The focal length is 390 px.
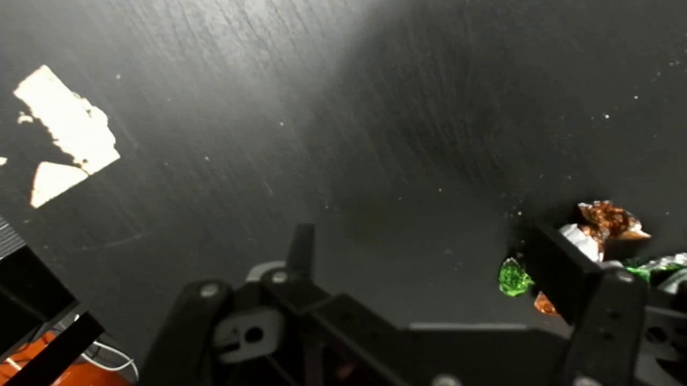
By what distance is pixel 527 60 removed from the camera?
0.15 meters

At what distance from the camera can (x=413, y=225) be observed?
0.588ft

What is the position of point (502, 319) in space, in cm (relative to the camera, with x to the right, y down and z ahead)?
(7.6, 6.1, 19.3)

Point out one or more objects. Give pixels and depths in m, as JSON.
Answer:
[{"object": "black table", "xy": [375, 161], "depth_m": 0.169}, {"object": "sweets", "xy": [514, 278], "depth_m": 0.181}]

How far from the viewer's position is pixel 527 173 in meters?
0.16

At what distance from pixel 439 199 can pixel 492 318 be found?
0.07 metres

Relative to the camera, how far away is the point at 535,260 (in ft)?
0.50

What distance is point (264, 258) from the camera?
0.20 meters

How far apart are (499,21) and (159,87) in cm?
14.0

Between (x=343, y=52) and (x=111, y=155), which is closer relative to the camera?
(x=343, y=52)

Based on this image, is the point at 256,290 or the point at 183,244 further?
the point at 183,244

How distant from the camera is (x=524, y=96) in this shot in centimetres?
15.1

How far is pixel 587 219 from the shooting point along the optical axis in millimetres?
164

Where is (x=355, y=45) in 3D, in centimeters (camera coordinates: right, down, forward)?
(0.3, -5.7, 15.2)

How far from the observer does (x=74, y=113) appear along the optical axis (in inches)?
7.10

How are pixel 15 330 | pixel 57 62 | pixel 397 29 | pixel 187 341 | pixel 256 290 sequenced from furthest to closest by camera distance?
pixel 15 330 > pixel 57 62 > pixel 397 29 > pixel 256 290 > pixel 187 341

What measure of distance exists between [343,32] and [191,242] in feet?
0.41

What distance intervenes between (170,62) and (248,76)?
0.112ft
